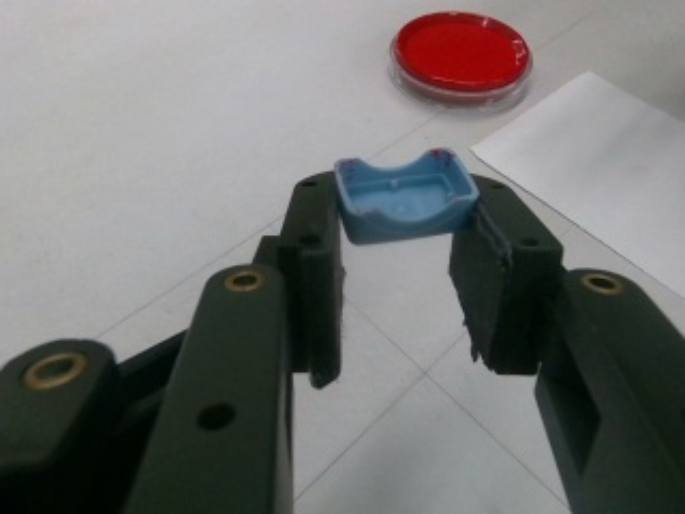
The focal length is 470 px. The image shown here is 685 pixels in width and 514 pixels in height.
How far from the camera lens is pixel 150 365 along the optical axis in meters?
0.08

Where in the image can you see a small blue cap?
(399,208)

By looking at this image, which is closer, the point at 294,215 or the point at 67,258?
the point at 294,215

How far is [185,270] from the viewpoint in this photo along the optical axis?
0.632ft

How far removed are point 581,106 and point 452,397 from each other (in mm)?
185

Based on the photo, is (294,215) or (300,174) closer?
(294,215)

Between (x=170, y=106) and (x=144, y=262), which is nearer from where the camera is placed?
(x=144, y=262)

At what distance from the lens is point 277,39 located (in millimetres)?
293

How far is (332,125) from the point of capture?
0.24 meters

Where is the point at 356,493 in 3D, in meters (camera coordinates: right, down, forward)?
(0.004, 0.073, 0.143)

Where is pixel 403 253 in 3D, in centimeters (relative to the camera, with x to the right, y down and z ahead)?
(2.6, -0.1, 19.5)

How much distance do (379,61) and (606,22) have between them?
16.1 cm

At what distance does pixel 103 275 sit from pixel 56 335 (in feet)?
0.09

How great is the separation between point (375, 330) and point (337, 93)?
5.78 inches

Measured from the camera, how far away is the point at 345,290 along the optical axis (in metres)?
0.18

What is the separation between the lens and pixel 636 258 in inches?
7.47

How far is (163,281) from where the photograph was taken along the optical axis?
7.49 inches

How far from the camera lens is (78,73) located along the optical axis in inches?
10.81
